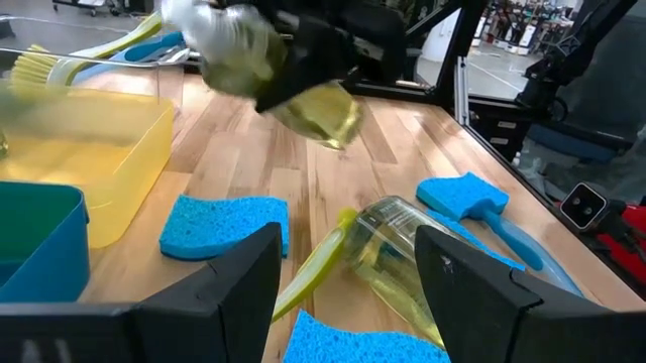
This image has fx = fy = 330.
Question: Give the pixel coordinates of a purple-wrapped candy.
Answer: I don't see a purple-wrapped candy.

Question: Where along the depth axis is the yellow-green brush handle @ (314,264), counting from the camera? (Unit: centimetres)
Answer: 28.3 cm

